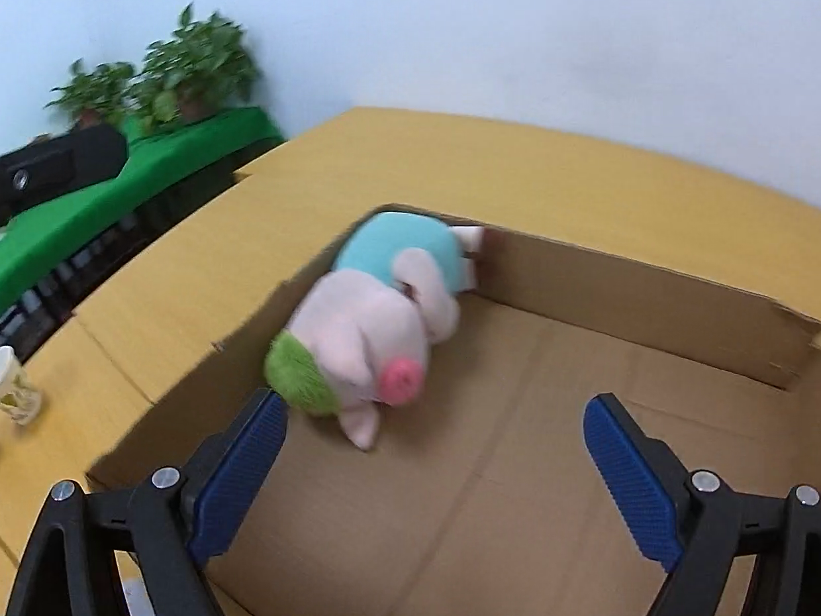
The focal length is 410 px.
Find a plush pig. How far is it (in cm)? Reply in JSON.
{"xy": [354, 346], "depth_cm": 24.6}
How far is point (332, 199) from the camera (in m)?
0.567
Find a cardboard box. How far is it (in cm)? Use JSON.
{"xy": [471, 547], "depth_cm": 21.0}
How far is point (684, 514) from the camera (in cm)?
6.4
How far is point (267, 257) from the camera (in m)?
0.460
